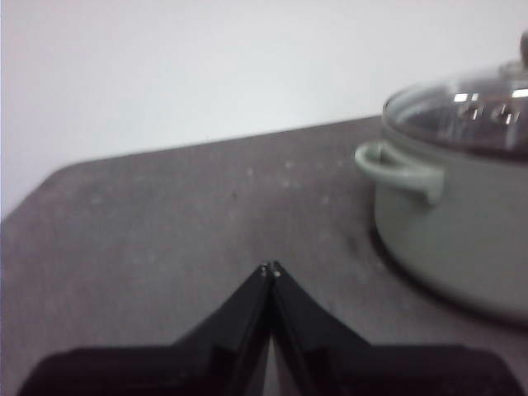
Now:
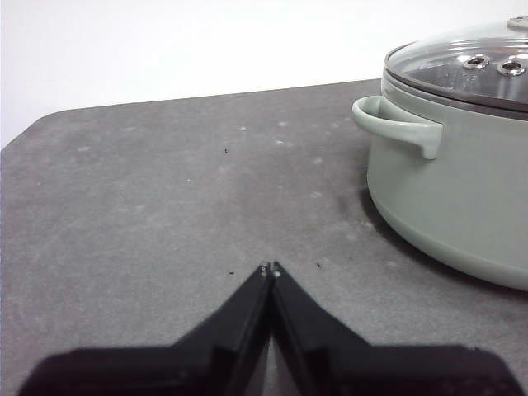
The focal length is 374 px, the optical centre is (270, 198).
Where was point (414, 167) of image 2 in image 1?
[419, 210]
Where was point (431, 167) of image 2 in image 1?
[435, 212]
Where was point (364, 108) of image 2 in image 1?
[366, 155]
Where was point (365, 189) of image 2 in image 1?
[374, 228]
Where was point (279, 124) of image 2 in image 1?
[285, 165]
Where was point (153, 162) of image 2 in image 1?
[164, 209]
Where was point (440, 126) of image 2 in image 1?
[441, 173]
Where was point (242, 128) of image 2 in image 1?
[250, 171]
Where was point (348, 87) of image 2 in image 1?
[352, 126]
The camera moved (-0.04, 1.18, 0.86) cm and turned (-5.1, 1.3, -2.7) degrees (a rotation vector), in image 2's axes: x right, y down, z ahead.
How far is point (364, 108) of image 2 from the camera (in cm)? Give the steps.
Match in image 1: (366, 155)
Lens distortion: small
With the camera's turn undone = (366, 155) rotated by (5.1, -1.3, 2.7) degrees = (361, 126)
Shift in y = 126 - 108 = 18 px
Pixels from centre = 126 - 198 = -72 px
Depth = (focal length * move down - pixels from centre * move ahead) / shift = (374 * 1.18 - (-72) * 0.86) / 18 = (441.32 - (-61.92)) / 18 = 503.24 / 18 = 28.0 cm
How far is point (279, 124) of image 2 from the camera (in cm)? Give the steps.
Match in image 1: (285, 165)
Lens distortion: small
With the camera's turn undone = (285, 165) rotated by (5.1, -1.3, 2.7) degrees = (279, 132)
Shift in y = 132 - 124 = 8 px, too small to triangulate
Estimated depth ≈ 59.2 cm
